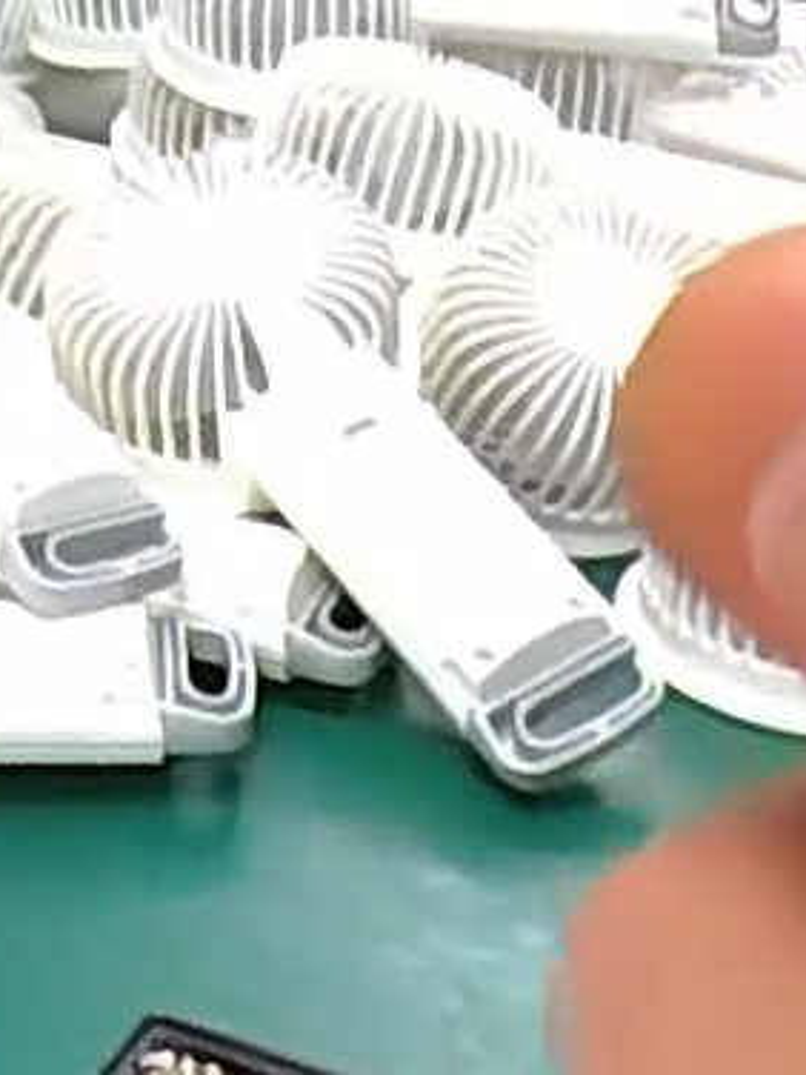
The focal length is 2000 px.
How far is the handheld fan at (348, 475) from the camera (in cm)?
44.8
